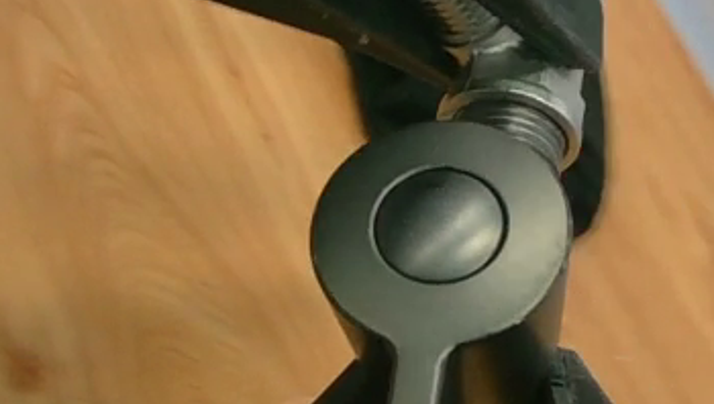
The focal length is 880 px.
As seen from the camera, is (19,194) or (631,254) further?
(631,254)

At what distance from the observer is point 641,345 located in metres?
0.483

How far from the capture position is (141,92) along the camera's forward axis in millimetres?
403

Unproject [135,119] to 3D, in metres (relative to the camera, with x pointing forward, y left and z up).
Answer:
(0.393, 0.090, 0.034)

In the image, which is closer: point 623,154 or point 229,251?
point 229,251

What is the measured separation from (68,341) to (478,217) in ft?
0.816

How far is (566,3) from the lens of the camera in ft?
0.467

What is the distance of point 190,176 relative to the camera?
392mm

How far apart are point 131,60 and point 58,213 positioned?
0.295 ft

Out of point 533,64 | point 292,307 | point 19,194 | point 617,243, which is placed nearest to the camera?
point 533,64

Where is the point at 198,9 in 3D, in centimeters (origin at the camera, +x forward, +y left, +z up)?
(44.8, 7.3, 9.2)

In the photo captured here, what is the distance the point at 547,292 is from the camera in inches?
4.08

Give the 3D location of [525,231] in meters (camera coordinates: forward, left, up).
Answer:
(0.107, -0.021, -0.004)

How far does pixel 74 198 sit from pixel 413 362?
27.8cm

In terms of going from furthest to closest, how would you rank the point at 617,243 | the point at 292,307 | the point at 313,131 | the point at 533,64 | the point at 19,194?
the point at 617,243 → the point at 313,131 → the point at 292,307 → the point at 19,194 → the point at 533,64

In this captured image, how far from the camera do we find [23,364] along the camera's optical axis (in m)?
0.314

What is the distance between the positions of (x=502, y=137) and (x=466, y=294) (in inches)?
0.87

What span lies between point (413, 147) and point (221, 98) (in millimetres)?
318

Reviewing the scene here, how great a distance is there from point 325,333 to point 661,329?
0.230m

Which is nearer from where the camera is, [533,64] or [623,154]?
[533,64]

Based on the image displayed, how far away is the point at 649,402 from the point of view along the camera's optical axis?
46.1 cm

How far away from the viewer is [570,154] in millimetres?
154

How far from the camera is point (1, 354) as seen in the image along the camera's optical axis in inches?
12.27
